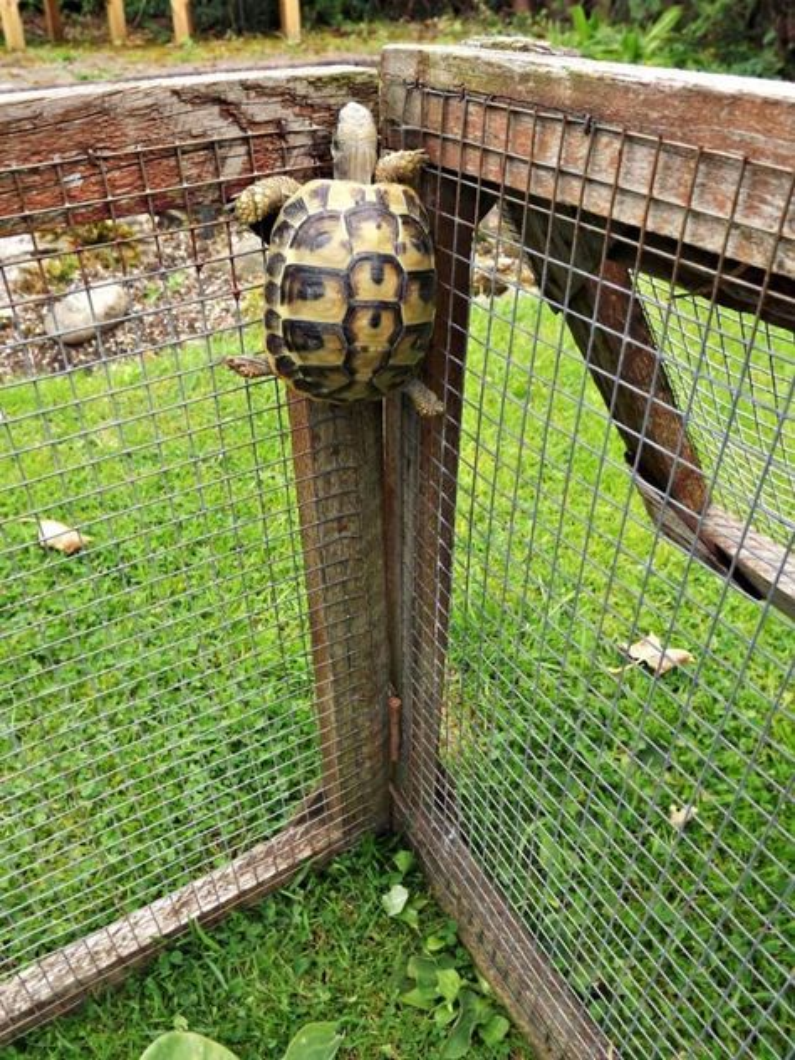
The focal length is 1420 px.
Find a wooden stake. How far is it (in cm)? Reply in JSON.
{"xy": [348, 602], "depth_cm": 105.0}
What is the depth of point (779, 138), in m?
0.667
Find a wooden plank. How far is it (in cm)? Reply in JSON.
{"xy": [431, 490], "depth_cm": 99.4}
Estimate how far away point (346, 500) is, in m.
1.000
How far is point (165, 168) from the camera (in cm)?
82.7
